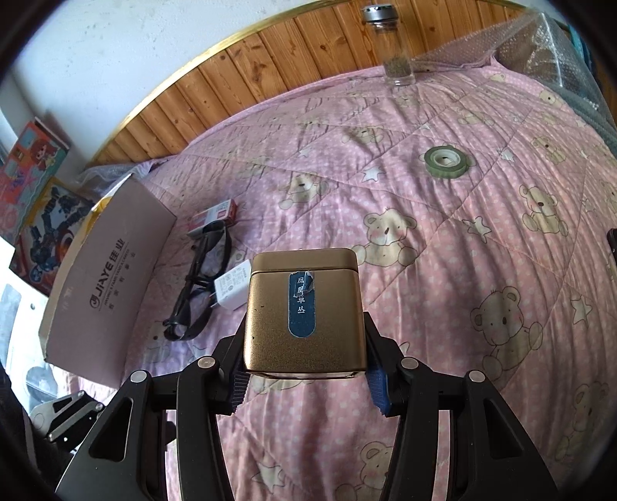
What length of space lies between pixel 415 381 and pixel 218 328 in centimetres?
18.6

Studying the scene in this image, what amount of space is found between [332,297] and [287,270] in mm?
21

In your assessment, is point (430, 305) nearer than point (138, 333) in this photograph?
Yes

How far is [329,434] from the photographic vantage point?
0.123 meters

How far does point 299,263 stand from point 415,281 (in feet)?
0.349

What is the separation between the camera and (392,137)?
26.6cm

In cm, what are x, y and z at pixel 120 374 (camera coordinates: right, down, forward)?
(-25.7, 16.4, 22.3)

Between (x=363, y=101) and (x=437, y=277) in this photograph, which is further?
(x=363, y=101)

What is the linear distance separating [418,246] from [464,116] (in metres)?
0.244

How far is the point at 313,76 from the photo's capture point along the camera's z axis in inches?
18.13

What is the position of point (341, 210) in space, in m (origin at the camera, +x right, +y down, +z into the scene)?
(0.035, -0.044, 0.229)

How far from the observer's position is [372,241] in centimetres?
19.5

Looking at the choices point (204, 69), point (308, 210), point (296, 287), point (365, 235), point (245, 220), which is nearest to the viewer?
point (296, 287)

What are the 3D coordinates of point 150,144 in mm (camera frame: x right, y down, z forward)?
(-532, -382, 626)

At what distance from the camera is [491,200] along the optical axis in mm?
165

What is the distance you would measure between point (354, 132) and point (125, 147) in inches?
32.62

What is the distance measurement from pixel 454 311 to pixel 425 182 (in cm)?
13.2

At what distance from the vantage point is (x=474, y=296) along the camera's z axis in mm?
134

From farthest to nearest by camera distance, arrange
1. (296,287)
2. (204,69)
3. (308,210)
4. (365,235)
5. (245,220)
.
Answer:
(204,69) > (245,220) > (308,210) > (365,235) > (296,287)

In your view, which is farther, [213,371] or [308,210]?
[308,210]

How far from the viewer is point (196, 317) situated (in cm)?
20.5

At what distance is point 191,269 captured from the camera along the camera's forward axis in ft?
0.775

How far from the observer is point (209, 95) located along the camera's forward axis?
504mm
